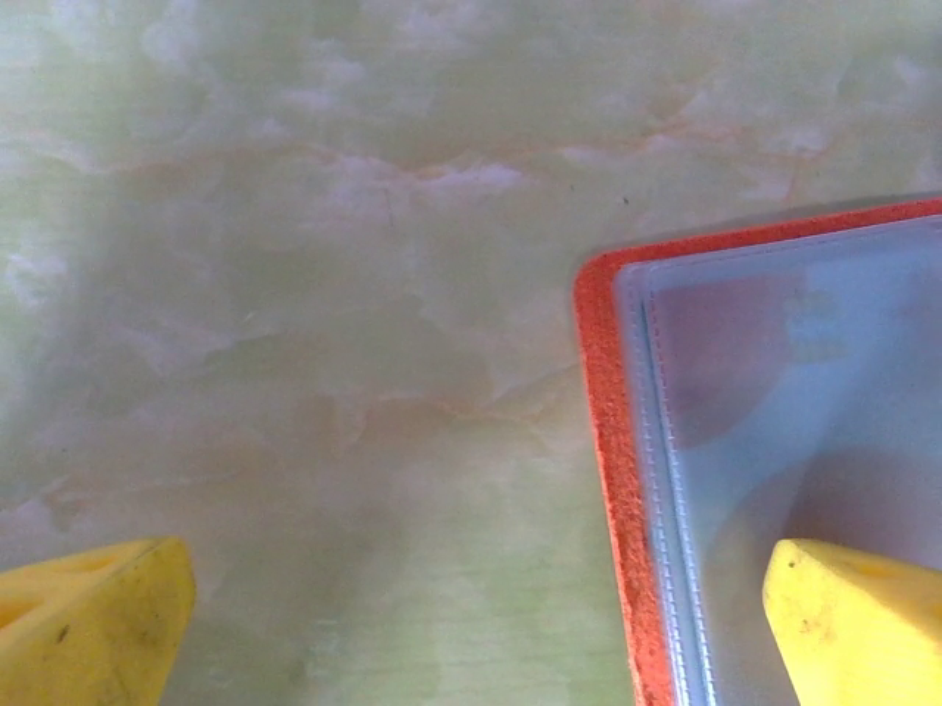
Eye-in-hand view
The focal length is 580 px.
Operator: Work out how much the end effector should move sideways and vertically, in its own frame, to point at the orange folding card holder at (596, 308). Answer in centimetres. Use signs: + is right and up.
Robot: (+2.1, +2.8)
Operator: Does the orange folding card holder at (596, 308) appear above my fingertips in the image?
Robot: yes
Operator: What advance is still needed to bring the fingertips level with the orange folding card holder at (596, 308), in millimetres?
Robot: 28
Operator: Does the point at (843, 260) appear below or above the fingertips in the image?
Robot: above
